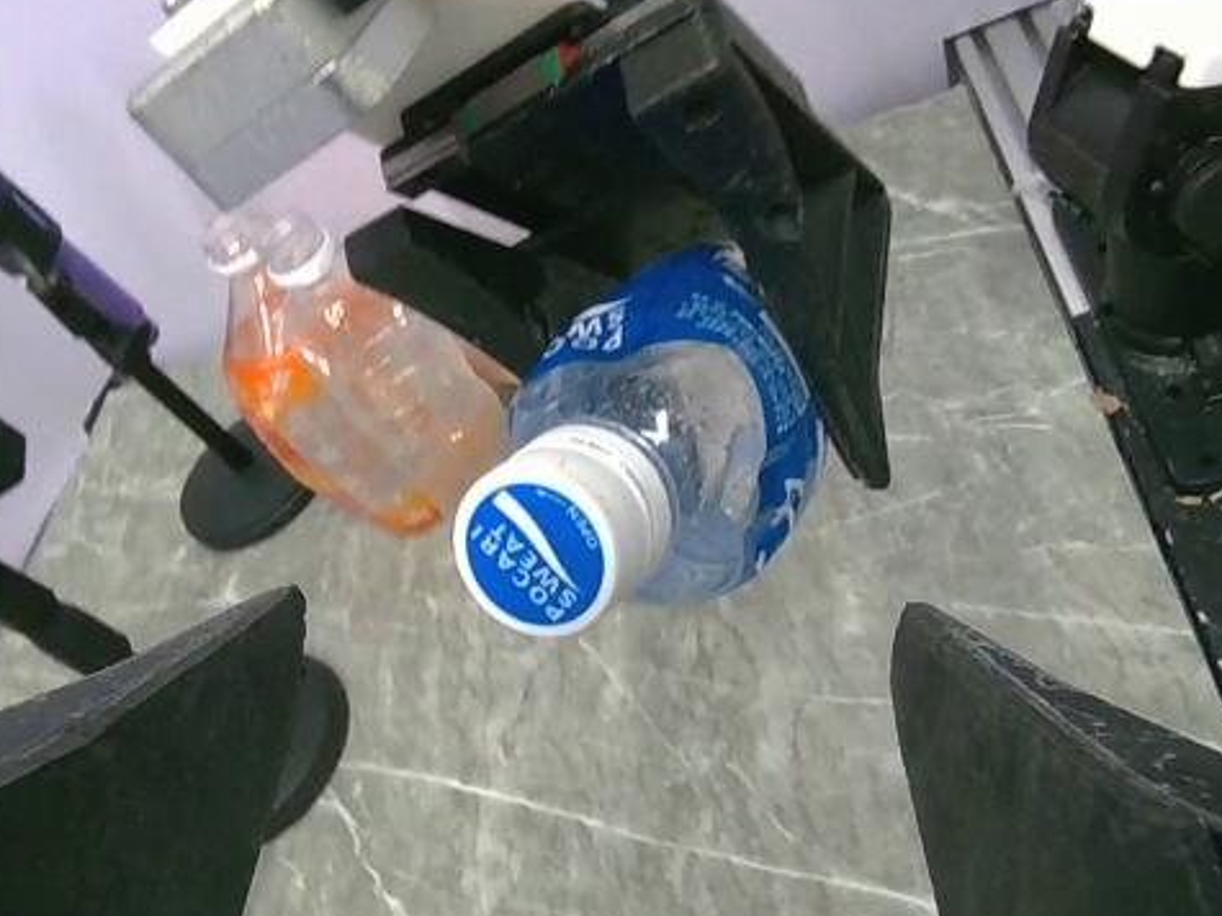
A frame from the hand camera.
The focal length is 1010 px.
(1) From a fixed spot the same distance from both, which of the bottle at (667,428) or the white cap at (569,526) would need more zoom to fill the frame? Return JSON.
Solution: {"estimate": "the white cap"}
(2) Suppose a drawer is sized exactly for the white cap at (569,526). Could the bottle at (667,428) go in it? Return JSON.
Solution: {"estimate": "no"}
